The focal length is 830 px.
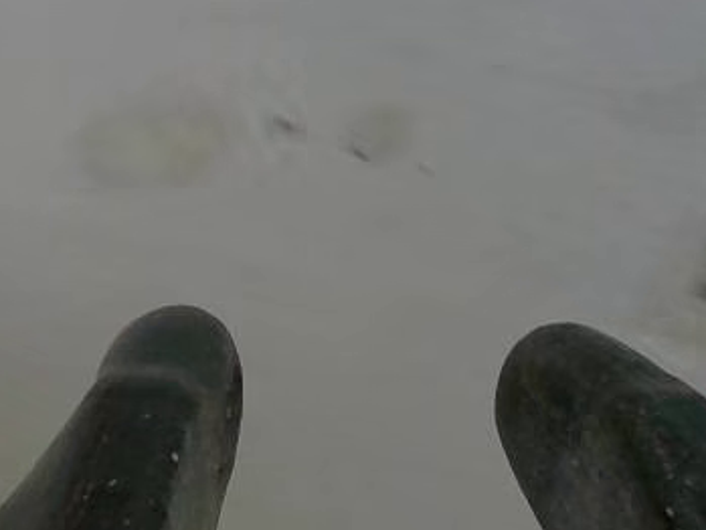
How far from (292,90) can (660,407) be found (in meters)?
0.28

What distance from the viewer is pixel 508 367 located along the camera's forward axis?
104 millimetres

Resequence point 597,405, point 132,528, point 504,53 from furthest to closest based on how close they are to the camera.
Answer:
point 504,53 > point 597,405 > point 132,528

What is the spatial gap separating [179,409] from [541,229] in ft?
0.91

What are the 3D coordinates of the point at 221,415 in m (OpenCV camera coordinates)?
(-0.013, 0.015, 0.084)

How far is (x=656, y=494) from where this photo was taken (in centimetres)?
6.8

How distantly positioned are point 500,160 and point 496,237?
3.2 cm

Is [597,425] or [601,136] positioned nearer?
[597,425]

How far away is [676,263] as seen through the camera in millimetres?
325

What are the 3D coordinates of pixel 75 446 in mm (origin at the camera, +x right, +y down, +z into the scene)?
(-23, 15, 69)

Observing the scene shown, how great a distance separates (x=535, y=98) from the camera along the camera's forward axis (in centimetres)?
31.6

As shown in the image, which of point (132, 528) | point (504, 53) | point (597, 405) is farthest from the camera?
point (504, 53)

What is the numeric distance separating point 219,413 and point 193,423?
0.035 feet

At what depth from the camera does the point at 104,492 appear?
63 mm

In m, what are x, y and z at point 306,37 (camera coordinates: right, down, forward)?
(-0.018, -0.090, 0.328)

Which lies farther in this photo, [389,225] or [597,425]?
[389,225]

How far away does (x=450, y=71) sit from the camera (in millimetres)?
320

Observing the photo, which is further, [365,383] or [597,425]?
[365,383]

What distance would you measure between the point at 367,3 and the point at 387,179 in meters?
0.07

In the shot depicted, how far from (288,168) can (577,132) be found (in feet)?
0.38

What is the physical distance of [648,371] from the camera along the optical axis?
85mm

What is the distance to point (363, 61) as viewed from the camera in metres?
0.33

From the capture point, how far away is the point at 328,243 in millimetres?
355
